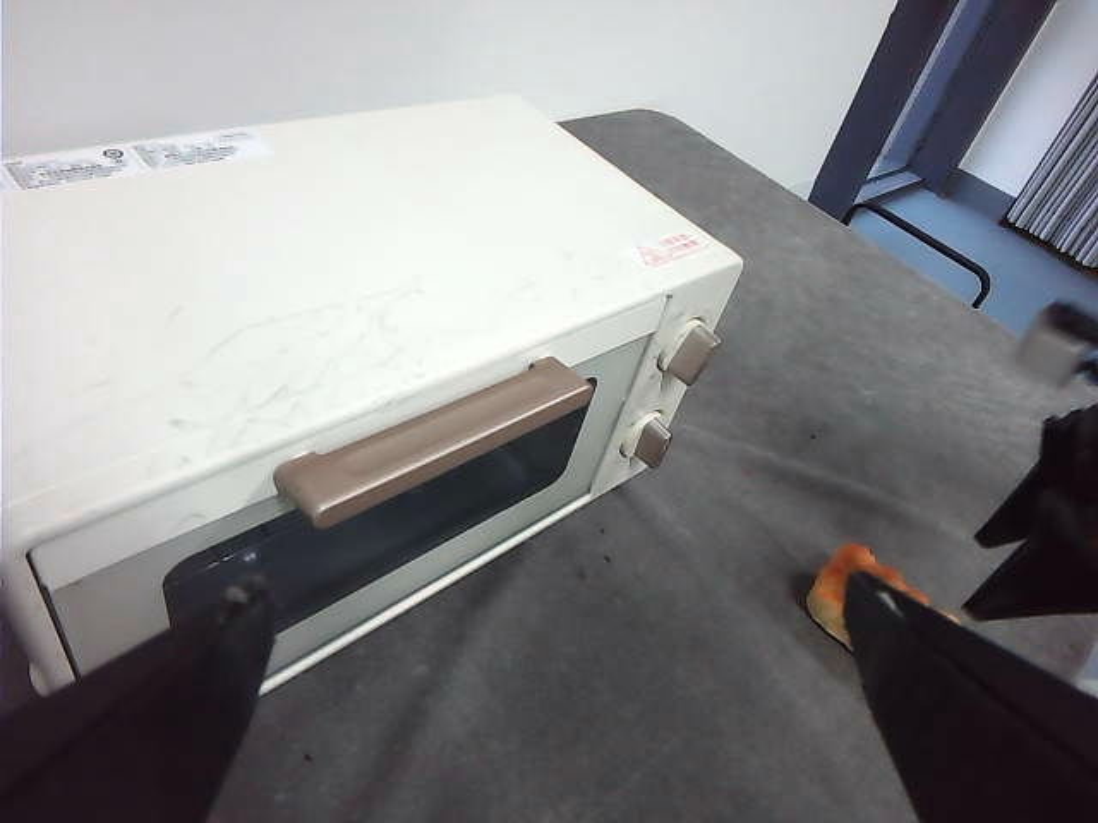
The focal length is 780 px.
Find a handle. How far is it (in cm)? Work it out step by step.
Pixel: (436, 443)
Edges: (287, 502), (586, 382)
Span in the image = sqrt((586 - 287)^2 + (502 - 382)^2) = 322 px
Physical span ≈ 13.2 cm
Distance from the camera = focal length * physical span / span in the image = 780 * 13.2 / 322 = 32.0 cm
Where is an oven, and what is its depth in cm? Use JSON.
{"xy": [309, 294], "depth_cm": 32.0}
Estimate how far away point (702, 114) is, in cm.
123.5
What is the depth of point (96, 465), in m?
0.24
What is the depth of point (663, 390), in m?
0.47
